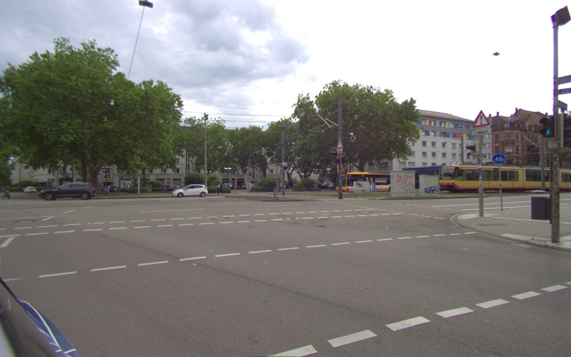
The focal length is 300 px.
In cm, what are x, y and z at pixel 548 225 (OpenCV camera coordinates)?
(914, 161, 1015)

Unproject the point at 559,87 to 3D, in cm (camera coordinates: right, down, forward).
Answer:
(712, -224, 758)

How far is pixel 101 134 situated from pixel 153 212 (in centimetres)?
2628

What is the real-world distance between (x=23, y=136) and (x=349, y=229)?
130 ft

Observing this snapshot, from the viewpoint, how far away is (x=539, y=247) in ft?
23.9

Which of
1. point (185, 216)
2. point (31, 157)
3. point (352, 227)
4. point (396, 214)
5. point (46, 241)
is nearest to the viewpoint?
point (46, 241)

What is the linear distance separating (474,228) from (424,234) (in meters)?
2.55

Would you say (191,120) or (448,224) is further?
(191,120)

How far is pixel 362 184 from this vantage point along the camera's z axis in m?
37.3

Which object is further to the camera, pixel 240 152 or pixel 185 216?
pixel 240 152

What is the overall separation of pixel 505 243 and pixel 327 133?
48432 mm

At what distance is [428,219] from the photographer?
1270 centimetres

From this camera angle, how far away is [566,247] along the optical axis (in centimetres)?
718

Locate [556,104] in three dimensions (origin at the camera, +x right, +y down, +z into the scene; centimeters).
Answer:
(703, -181, 758)

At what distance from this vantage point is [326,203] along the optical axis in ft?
66.4

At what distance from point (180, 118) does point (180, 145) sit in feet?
102

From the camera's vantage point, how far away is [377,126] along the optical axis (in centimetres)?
5724

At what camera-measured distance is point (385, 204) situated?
2008 cm

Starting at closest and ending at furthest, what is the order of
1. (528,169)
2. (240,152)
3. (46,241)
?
(46,241), (528,169), (240,152)

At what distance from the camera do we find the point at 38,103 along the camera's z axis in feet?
121

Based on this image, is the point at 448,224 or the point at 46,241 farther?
the point at 448,224

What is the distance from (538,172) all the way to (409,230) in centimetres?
4567

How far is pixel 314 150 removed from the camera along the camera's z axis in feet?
178
